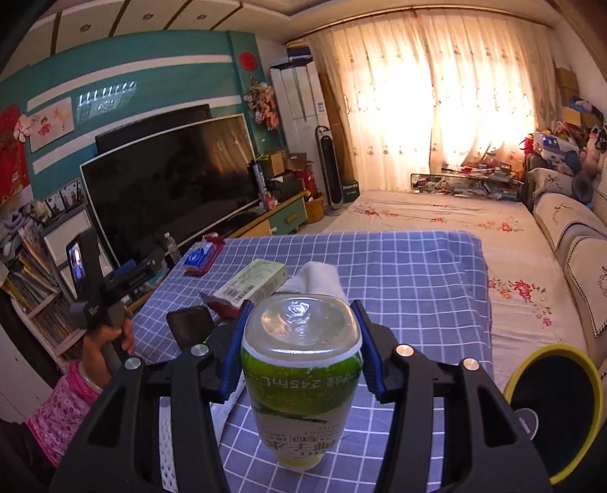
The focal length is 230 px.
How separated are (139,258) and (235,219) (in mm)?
839

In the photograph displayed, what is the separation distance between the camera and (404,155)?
7.657 feet

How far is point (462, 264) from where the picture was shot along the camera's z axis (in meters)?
0.327

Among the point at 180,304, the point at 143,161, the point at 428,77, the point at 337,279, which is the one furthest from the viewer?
the point at 428,77

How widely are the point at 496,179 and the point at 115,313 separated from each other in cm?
266.7

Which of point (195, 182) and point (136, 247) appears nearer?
point (136, 247)

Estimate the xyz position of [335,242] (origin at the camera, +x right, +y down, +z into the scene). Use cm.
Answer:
(6.6, -1.1, 45.5)

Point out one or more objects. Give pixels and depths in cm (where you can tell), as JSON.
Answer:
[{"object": "checked table", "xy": [417, 273], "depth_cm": 34.3}, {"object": "blue tissue pack", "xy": [197, 258], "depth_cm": 50.0}, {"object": "long carton", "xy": [250, 283], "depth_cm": 37.9}, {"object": "coconut water bottle", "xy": [302, 376]}, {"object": "white cloth", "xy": [323, 279], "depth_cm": 35.3}, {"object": "red wrapper", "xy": [224, 305], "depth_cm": 29.0}]

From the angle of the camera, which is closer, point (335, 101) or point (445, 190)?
point (445, 190)

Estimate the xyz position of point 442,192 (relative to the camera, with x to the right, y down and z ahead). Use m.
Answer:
(1.441, -0.572, 2.019)

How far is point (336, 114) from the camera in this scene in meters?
2.471

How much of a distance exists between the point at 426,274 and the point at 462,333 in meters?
0.126

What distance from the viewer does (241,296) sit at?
0.350 metres

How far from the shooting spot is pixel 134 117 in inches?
48.67

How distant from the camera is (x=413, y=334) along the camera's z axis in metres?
0.253

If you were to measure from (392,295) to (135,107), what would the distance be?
2.040 metres

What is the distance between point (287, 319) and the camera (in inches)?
3.82

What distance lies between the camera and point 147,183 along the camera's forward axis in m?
1.305
